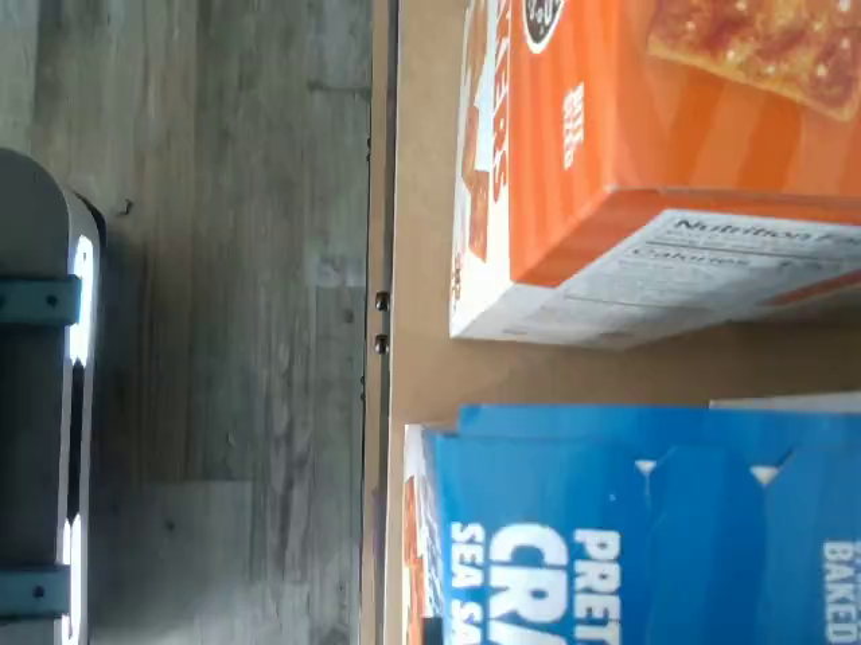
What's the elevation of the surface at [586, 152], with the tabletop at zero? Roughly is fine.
approximately 197 mm

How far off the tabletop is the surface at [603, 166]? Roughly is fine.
approximately 205 mm

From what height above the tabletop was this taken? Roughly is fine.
approximately 323 mm

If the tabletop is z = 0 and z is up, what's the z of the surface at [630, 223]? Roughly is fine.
approximately 191 mm

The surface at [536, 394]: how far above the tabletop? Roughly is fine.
approximately 0 mm

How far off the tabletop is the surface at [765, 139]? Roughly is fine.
approximately 211 mm

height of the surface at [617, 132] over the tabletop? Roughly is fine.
approximately 208 mm

